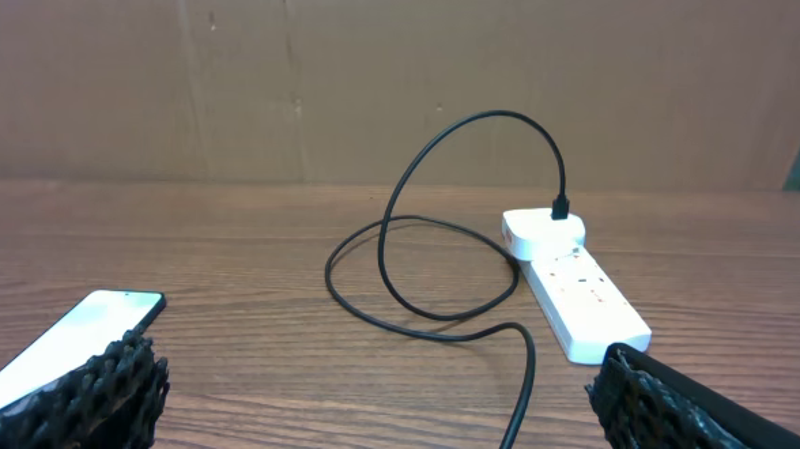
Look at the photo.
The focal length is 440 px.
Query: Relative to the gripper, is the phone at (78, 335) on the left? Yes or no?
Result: Yes
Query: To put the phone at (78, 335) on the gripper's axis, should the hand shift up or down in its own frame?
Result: For pointing at the phone at (78, 335), the required vertical shift in the gripper frame is down.
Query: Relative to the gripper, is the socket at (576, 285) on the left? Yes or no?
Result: No
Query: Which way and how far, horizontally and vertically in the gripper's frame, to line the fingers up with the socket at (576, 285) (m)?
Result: The in-plane displacement from the gripper axis to the socket at (576, 285) amounts to 0.159 m right and 0.147 m down.
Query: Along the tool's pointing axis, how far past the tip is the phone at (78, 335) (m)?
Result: Measured along the approach axis, the fingertips are short of the phone at (78, 335) by 0.204 m.
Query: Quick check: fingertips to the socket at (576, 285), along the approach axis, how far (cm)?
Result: Ignoring sideways offset, the socket at (576, 285) is ahead of the fingertips along the approach axis by 23.9 cm.
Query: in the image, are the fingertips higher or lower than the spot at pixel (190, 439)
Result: In the image, the fingertips appear higher than the spot at pixel (190, 439).
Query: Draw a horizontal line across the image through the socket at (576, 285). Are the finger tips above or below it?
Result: In the image, the finger tips are below the socket at (576, 285).
